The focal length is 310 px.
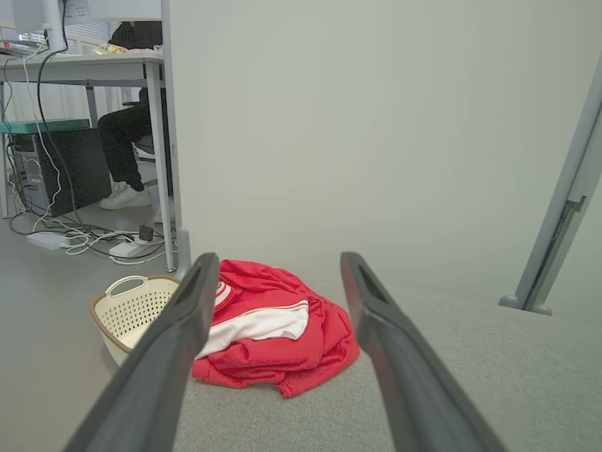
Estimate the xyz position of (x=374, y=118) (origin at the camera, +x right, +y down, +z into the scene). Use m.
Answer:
(0.172, -0.254, 0.746)

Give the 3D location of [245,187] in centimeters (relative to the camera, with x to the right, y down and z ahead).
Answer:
(-16.5, -11.3, 91.1)

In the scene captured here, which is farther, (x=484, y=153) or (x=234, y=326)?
(x=484, y=153)

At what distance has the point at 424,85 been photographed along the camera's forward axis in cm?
69.5

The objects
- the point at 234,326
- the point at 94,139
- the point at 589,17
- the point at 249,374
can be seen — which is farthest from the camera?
the point at 94,139

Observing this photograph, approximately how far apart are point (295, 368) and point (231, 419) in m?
0.073

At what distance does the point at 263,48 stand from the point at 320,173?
13.33 inches

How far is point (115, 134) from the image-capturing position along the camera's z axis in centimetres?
184.3

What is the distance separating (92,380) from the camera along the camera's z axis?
0.724 meters

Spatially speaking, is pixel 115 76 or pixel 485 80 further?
pixel 115 76

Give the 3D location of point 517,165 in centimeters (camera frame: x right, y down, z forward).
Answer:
(46.8, -13.1, 68.3)

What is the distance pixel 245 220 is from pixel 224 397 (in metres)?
0.696

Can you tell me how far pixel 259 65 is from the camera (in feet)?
2.588

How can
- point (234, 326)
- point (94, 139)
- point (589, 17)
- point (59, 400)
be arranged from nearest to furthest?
point (234, 326)
point (589, 17)
point (59, 400)
point (94, 139)

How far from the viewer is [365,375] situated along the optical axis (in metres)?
0.315

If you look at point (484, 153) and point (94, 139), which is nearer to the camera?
point (484, 153)

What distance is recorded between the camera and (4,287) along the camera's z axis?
1046 mm

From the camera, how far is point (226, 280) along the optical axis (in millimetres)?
443

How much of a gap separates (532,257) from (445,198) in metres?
0.241

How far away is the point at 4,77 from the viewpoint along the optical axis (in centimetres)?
130.3

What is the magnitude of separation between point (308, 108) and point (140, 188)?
1.667 metres

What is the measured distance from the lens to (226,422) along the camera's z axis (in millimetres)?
259

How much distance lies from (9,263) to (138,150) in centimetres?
122.6
